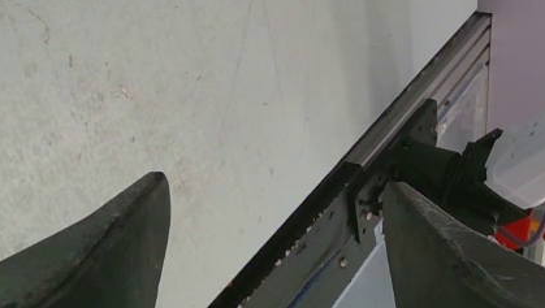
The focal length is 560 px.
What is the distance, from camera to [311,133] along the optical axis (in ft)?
1.585

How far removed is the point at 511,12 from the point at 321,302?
1.616 ft

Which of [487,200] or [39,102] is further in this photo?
[487,200]

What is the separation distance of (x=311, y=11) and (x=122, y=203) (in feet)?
1.137

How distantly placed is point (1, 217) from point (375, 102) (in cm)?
38.7

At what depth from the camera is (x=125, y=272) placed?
0.354ft

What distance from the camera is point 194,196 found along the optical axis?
15.01 inches

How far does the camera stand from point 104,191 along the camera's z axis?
0.319 m

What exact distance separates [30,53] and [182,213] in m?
0.153

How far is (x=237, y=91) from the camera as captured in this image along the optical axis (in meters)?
0.389

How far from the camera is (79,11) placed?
277mm

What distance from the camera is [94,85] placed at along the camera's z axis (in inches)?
11.61

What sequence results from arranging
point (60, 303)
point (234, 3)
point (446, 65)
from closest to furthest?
1. point (60, 303)
2. point (234, 3)
3. point (446, 65)

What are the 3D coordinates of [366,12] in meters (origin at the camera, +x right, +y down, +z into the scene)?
(0.087, -0.131, 0.508)

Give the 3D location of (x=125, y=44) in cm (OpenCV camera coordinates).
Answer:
(-8.0, -6.0, 30.4)

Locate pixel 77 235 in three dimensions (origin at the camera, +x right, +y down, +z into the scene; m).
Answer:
(-0.035, 0.015, 0.102)

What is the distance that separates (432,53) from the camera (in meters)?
0.657

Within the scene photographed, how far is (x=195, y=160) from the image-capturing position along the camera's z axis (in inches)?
14.72

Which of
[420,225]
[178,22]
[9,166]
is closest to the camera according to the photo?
[420,225]

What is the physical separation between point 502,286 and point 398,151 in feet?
1.765

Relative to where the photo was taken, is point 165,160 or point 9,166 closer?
point 9,166

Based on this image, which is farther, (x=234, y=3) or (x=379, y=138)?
(x=379, y=138)

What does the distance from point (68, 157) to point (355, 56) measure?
300 mm
